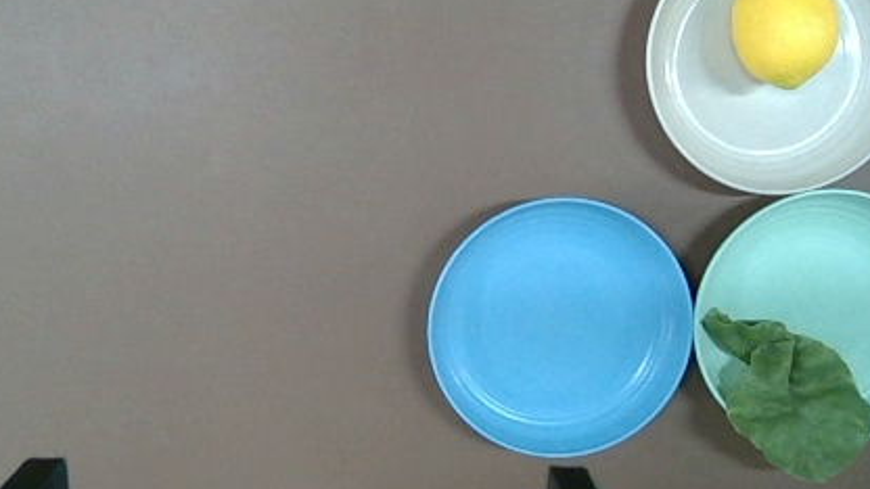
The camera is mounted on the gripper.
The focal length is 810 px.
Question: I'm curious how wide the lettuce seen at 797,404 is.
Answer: Approx. 9.4 cm.

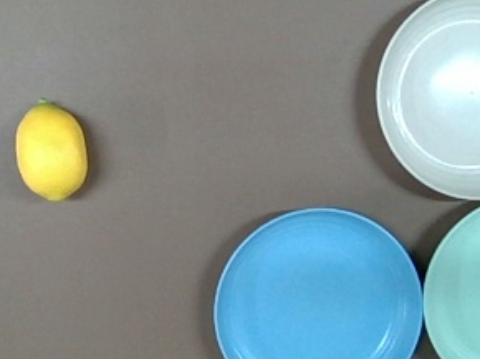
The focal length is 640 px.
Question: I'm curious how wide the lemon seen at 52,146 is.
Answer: Approx. 5.9 cm.

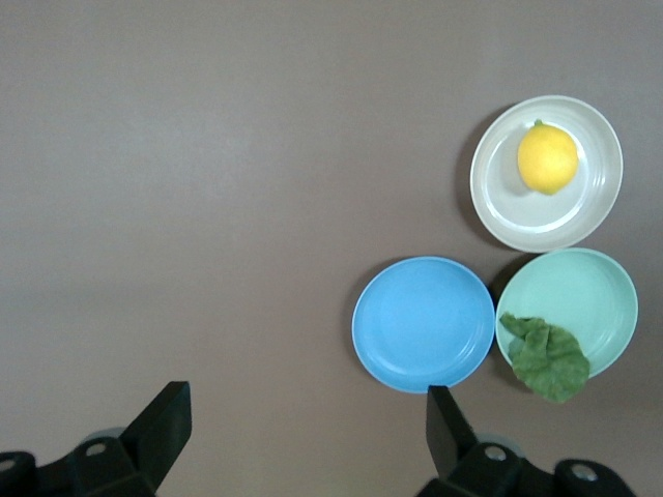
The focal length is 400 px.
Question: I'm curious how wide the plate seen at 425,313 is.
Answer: Approx. 19.7 cm.

